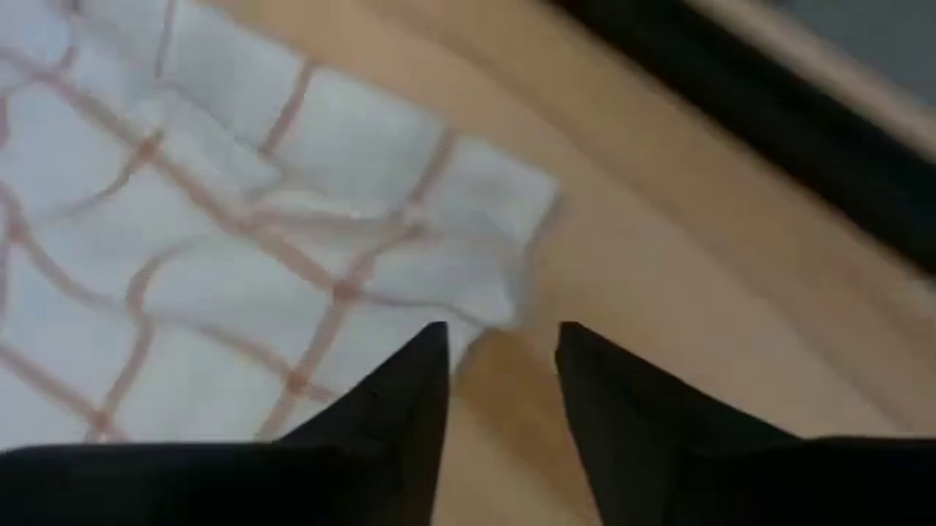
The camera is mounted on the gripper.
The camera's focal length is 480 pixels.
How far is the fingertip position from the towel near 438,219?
7.9 cm
